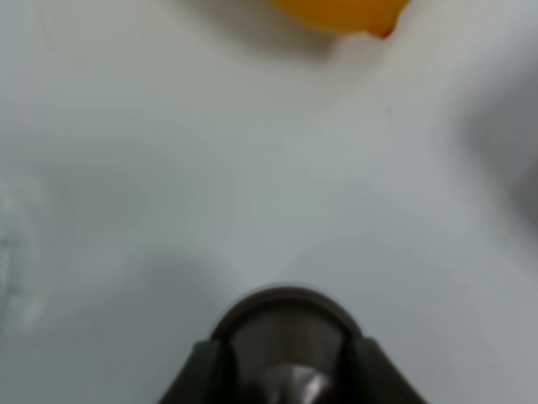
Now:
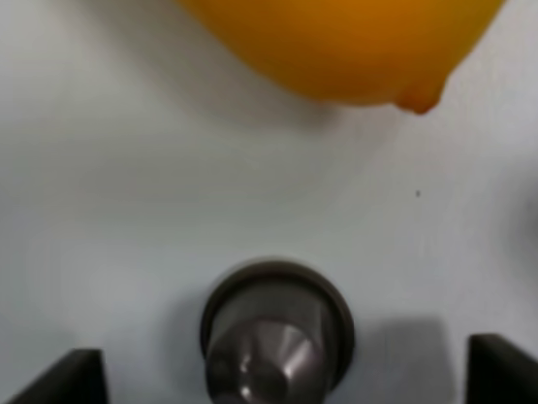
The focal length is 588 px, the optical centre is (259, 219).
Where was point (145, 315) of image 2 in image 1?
[194, 199]
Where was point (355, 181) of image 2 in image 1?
[342, 102]
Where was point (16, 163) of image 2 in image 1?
[107, 91]
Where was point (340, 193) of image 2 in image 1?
[332, 111]
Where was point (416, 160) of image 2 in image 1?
[384, 88]
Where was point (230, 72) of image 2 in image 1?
[257, 27]
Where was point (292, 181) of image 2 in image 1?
[299, 103]
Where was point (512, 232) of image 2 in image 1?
[449, 137]
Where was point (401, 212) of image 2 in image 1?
[374, 124]
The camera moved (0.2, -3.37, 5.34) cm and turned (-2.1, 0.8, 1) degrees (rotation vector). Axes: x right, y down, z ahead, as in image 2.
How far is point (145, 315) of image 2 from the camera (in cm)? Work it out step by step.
Same point in image 1: (194, 199)
Lens distortion: small
Corrected for the turn = (194, 199) rotated by (2.1, -0.8, -1) degrees = (185, 179)
Disparity in y = 179 - 315 = -136 px
Pixels from centre = 179 - 219 = -40 px
Depth = (focal length * move down - pixels from centre * move ahead) / disparity = (588 * (-3.37) - (-40) * 5.34) / (-136) = (-1981.56 - (-213.6)) / (-136) = -1767.96 / (-136) = 13.0 cm
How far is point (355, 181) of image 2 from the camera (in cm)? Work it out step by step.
Same point in image 1: (342, 102)
Lens distortion: small
Corrected for the turn = (342, 102) rotated by (2.1, -0.8, -1) degrees = (332, 78)
Disparity in y = 78 - 181 = -103 px
Pixels from centre = 78 - 219 = -141 px
Depth = (focal length * move down - pixels from centre * move ahead) / disparity = (588 * (-3.37) - (-141) * 5.34) / (-103) = (-1981.56 - (-752.94)) / (-103) = -1228.62 / (-103) = 11.9 cm
